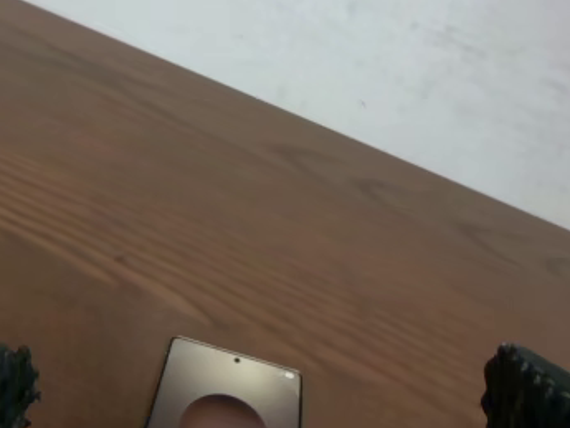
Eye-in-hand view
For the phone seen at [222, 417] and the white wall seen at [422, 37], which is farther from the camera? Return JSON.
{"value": "white wall"}

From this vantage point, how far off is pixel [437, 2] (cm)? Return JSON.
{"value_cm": 53.7}

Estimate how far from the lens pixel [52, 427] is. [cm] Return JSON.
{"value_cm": 24.0}

